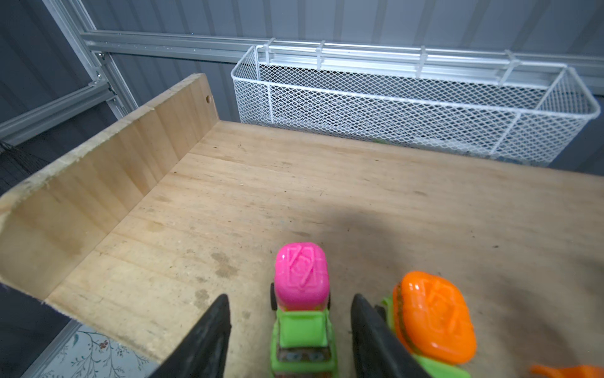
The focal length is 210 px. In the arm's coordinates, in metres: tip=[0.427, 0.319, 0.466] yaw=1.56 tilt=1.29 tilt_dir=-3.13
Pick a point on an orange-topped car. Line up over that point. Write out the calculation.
Orange-topped car: at (434, 317)
Spot straight below the gripper: (288, 304)
Error right in the picture ~ 0.055 m
Error up in the picture ~ -0.009 m
Picture right, in the arm's axes = (cos(yaw), sin(yaw)) = (cos(1.56), sin(1.56)) = (0.011, 1.000)
Picture up, in the arm's axes = (-sin(yaw), cos(yaw)) = (-1.000, 0.011)
Move = error right * picture right + error up * picture up = 0.055 * (0.011, 1.000) + (-0.009) * (-1.000, 0.011) = (0.010, 0.055) m
Goal = tip + move = (0.427, 0.319) + (0.010, 0.055) = (0.437, 0.374) m
Distance to move = sqrt(0.010**2 + 0.055**2) = 0.056 m
Lined up before moving (within 0.02 m)? 0.056 >= 0.02, so no
